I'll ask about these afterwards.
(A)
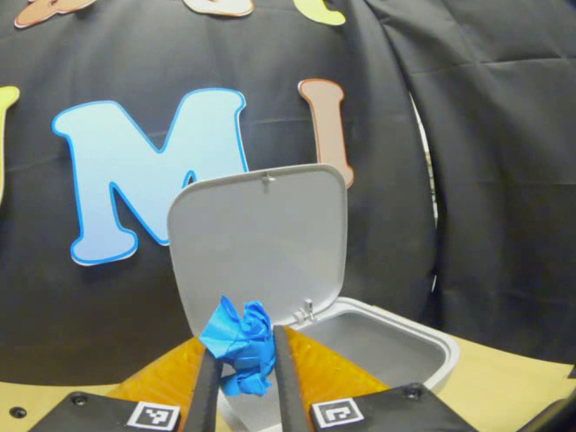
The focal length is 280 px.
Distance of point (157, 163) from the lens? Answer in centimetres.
43.1 cm
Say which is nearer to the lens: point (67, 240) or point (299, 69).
point (67, 240)
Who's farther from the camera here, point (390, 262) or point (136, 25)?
point (390, 262)
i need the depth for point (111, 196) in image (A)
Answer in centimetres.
39.5 cm
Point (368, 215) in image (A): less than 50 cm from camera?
no
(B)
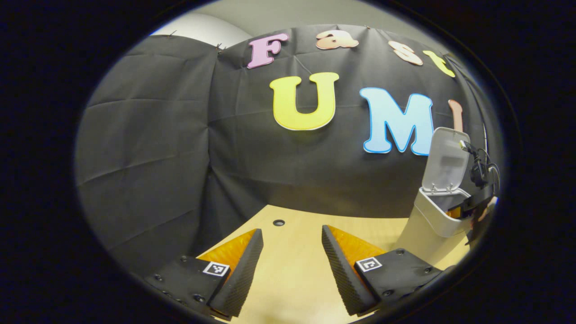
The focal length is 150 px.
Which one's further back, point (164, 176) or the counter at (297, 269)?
point (164, 176)
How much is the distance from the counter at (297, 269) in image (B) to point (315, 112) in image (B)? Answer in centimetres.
70.0 cm
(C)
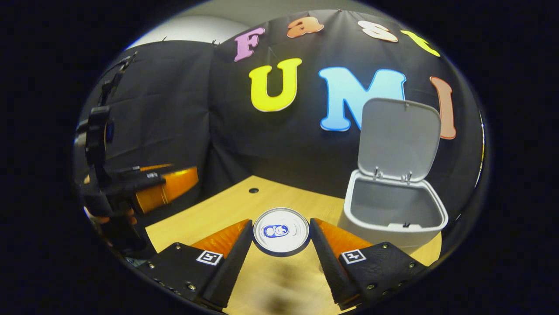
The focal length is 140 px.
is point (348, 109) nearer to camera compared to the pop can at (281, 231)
no
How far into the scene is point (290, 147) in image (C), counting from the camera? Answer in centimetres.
64.2 cm
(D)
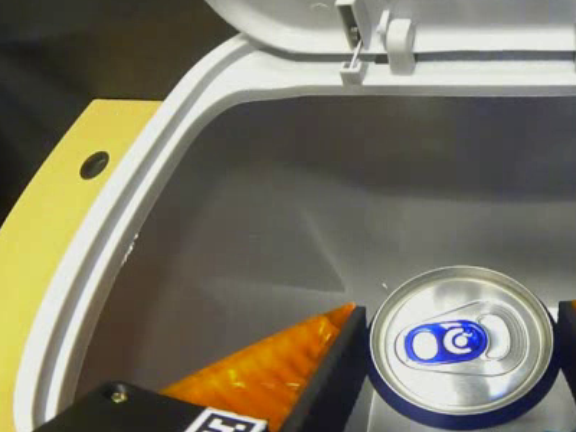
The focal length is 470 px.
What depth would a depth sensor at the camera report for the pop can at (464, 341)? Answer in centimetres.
13.0 cm
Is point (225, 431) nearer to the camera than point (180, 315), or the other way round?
point (225, 431)
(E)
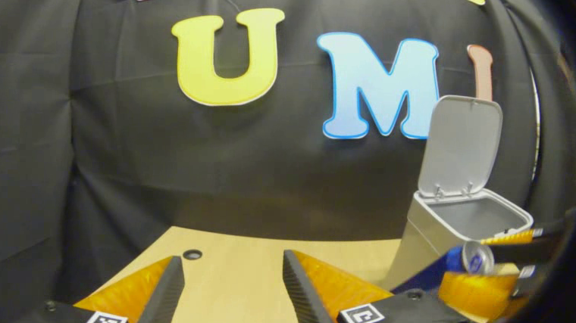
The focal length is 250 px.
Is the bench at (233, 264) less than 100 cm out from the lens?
yes
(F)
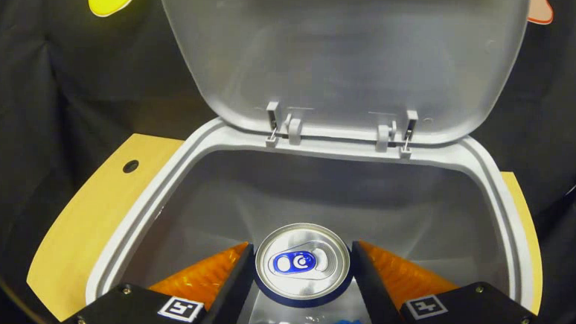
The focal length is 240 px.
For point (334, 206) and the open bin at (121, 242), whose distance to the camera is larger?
point (334, 206)
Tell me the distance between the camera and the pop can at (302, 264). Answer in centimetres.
13.1 cm
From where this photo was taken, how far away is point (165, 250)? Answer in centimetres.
13.9 cm
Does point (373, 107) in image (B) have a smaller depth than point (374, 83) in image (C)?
no
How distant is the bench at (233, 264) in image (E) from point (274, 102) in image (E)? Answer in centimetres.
51.8 cm
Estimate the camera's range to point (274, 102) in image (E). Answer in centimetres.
64.1 cm
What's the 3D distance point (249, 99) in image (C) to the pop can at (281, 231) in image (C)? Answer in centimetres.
71.8 cm
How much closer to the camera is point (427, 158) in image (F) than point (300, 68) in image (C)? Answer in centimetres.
33.4 cm
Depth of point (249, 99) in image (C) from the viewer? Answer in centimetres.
66.1 cm
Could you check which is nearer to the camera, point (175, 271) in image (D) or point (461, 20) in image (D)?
point (461, 20) in image (D)
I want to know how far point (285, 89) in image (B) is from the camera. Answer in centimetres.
62.1 cm
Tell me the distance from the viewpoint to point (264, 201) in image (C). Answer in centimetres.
63.2 cm
